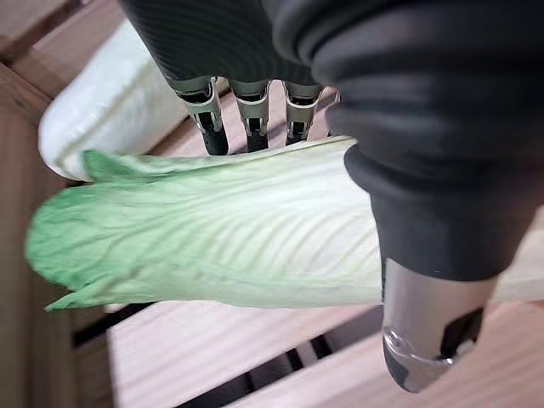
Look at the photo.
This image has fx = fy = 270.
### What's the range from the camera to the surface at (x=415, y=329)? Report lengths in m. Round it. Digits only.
0.07

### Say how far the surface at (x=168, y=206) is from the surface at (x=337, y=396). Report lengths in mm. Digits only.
137

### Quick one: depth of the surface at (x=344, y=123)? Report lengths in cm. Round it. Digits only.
6

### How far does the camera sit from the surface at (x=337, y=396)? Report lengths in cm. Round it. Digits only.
15

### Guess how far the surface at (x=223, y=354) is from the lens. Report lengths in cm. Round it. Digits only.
18

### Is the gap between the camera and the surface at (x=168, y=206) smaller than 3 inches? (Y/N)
N

